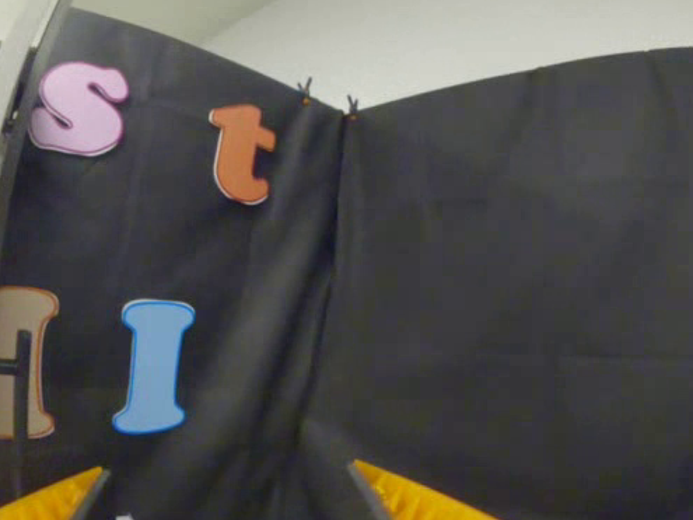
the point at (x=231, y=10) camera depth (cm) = 182.5
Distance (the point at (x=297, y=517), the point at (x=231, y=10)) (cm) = 229.2
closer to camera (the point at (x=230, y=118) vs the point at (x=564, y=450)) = point at (x=564, y=450)
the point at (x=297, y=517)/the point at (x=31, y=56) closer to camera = point at (x=31, y=56)
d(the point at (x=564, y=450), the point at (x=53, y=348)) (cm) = 85.6
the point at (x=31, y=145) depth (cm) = 59.6
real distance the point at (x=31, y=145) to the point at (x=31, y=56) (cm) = 33.6
